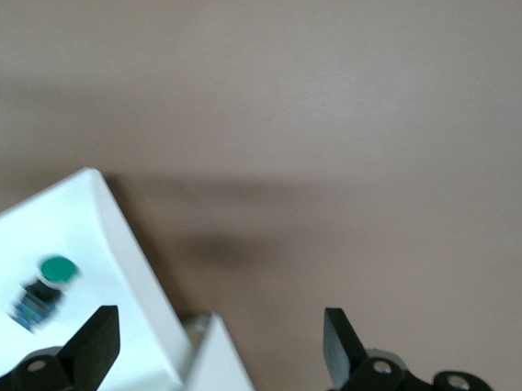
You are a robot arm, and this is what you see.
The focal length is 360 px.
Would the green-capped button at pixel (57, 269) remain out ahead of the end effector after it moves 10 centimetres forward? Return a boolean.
true
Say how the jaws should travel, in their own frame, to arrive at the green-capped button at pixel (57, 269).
left by 19.3 centimetres / down by 5.2 centimetres / forward by 21.3 centimetres
